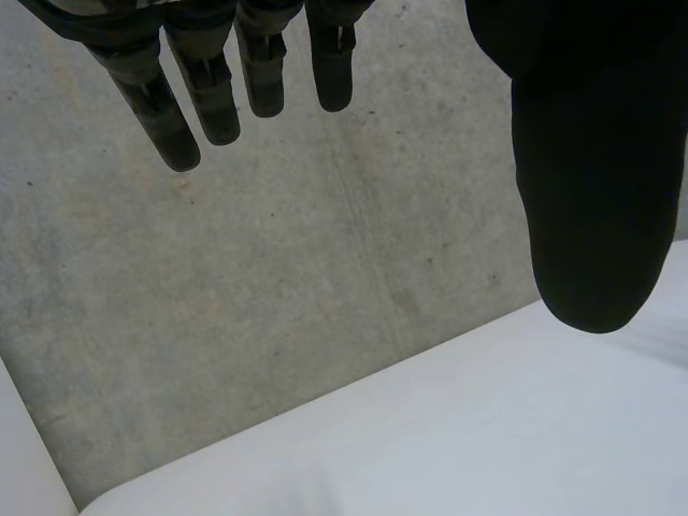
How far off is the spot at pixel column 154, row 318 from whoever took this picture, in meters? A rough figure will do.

0.65 meters

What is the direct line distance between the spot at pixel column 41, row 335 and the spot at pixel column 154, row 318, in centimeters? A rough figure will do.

16 centimeters

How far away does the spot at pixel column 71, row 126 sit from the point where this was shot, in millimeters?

601 millimeters

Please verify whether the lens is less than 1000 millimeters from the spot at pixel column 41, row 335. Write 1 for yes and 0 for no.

1

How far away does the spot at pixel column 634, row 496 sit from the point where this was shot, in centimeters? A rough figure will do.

37 centimeters

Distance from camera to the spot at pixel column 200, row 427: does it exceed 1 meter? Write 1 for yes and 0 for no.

0

